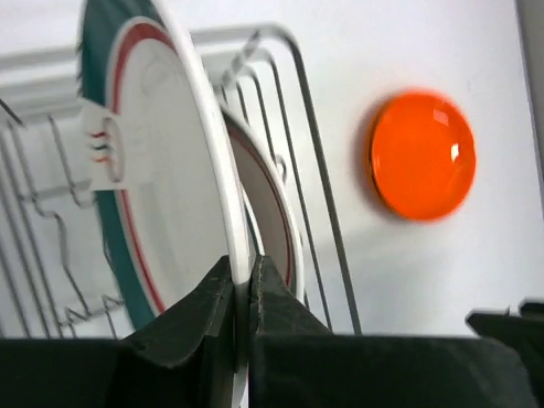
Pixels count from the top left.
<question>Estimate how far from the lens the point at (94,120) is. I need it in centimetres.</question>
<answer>22.6</answer>
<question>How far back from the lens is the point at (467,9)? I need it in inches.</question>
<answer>21.5</answer>
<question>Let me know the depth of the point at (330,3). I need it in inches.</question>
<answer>18.4</answer>
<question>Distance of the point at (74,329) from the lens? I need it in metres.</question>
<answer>0.370</answer>
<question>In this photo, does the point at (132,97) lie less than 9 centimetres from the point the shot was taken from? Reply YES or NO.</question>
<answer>NO.</answer>
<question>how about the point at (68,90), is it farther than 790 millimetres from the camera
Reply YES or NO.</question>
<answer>NO.</answer>
